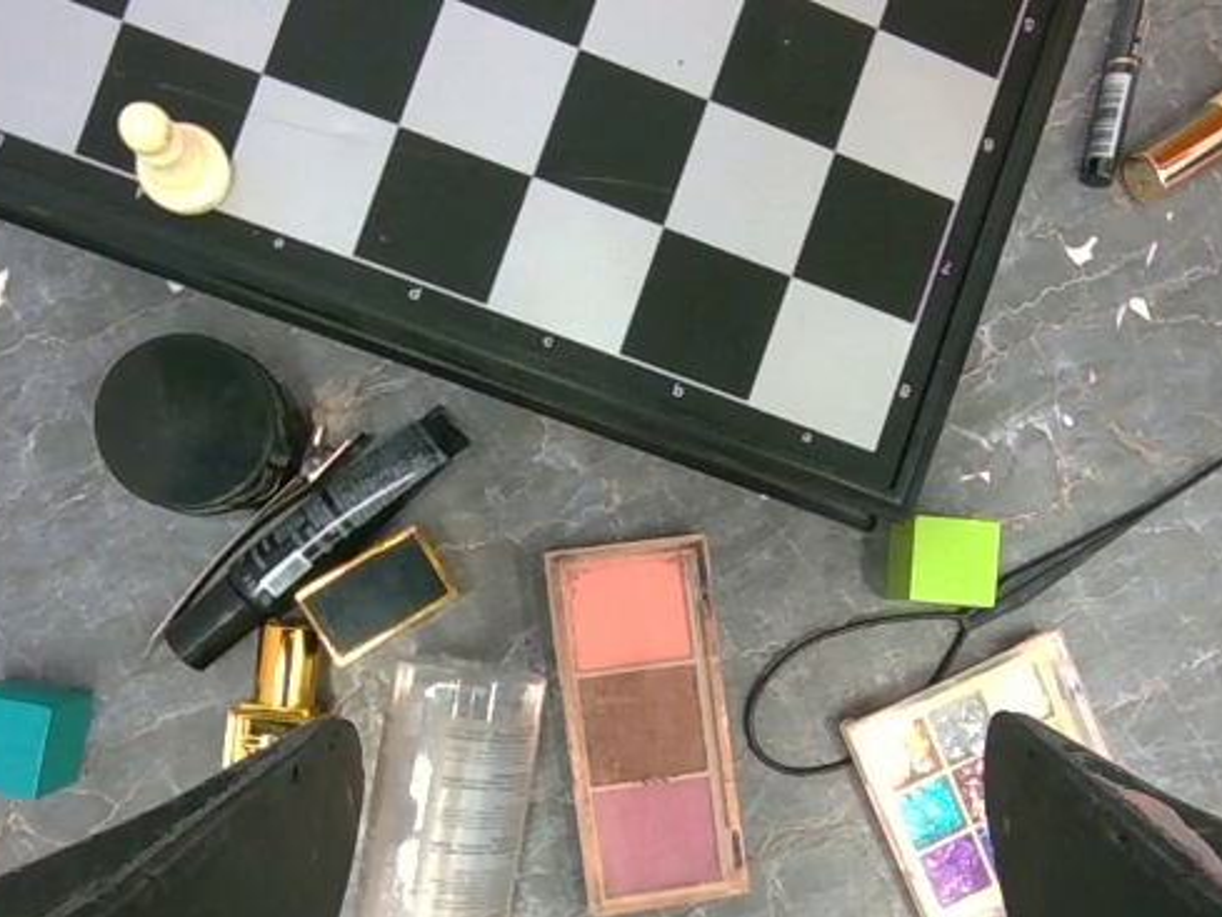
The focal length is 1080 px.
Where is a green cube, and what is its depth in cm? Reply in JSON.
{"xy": [21, 723], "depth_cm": 27.6}
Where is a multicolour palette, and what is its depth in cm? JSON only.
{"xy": [645, 710], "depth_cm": 31.2}
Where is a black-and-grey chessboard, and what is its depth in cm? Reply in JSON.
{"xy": [638, 206], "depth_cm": 27.8}
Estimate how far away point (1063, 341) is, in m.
0.330
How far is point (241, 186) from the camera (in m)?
0.267
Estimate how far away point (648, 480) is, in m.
0.317
